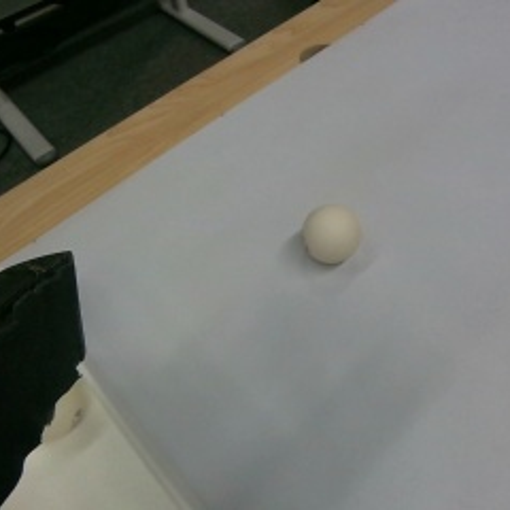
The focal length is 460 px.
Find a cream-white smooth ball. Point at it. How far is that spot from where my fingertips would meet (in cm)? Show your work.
Where the fingertips would meet: pixel (304, 286), depth ≈ 11.4 cm
Cream-white smooth ball: pixel (332, 232), depth ≈ 30.1 cm
Forward = object depth - fingertip depth = 30.1 - 11.4 = 18.7 cm
Right of the fingertips ≈ 3.4 cm
Down from the fingertips ≈ -2.2 cm
Straight-line distance = sqrt(forward^2 + right^2 + down^2) = sqrt(18.7^2 + 3.4^2 + (-2.2)^2) = 19.1 cm
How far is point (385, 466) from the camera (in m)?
0.25
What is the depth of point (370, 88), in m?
0.43
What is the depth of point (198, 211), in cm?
36.8
